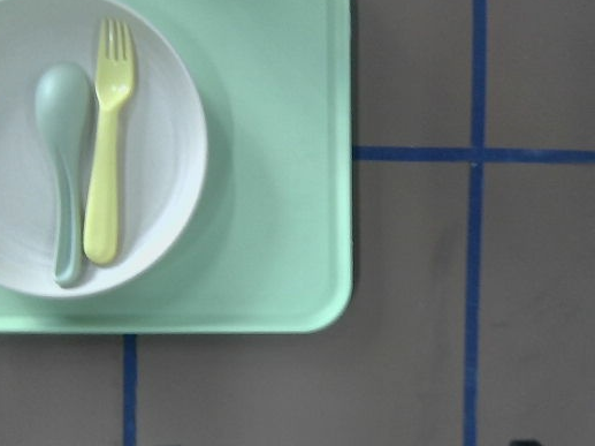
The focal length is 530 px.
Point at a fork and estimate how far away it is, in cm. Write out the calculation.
Pixel: (114, 62)
Opposite edges: (96, 263), (120, 22)
Apparent span = √((120 - 96)² + (263 - 22)²) = 242 px
Actual span ≈ 16.2 cm
Depth = focal length · actual span / apparent span = 530 · 16.2 / 242 = 35.5 cm
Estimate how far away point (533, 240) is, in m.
0.38
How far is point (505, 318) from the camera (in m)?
0.38
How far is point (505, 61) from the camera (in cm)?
37.2
